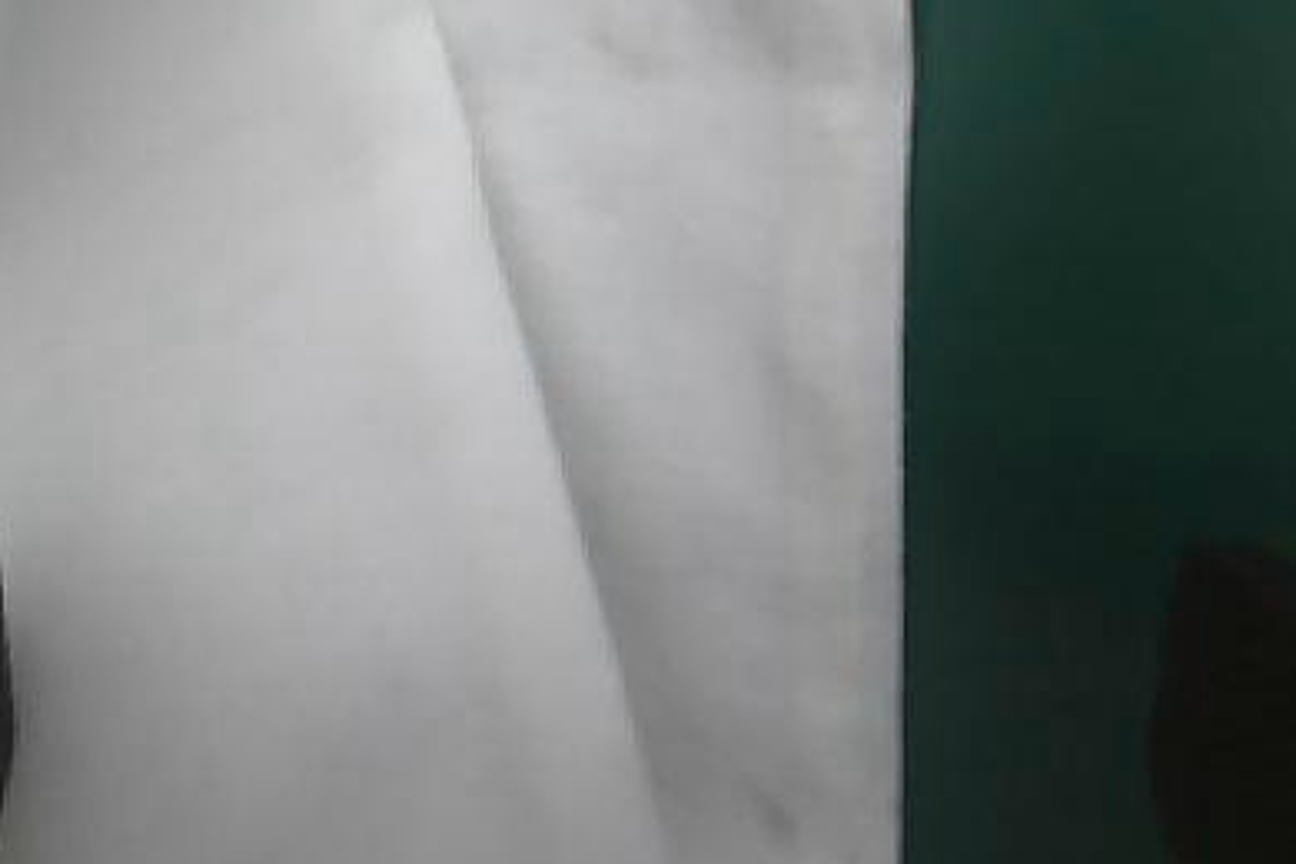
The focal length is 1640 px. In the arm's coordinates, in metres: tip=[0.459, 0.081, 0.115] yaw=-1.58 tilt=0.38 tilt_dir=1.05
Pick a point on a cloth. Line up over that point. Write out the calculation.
Cloth: at (207, 24)
Going straight down, the gripper lands at: (670, 536)
Gap right in the picture ≈ -0.045 m
Gap up in the picture ≈ 0.043 m
Picture right, in the arm's axes = (cos(yaw), sin(yaw)) = (cos(-1.58), sin(-1.58)) = (-0.009, -1.000)
Picture up, in the arm's axes = (-sin(yaw), cos(yaw)) = (1.000, -0.009)
Move = gap right × picture right + gap up × picture up = -0.045 × (-0.009, -1.000) + 0.043 × (1.000, -0.009) = (0.043, 0.045) m
Goal = tip + move = (0.459, 0.081) + (0.043, 0.045) = (0.502, 0.126) m
Length of the move = √(0.043² + 0.045²) = 0.062 m
Lined up before moving (within 0.02 m)? 0.062 ≥ 0.02, so no
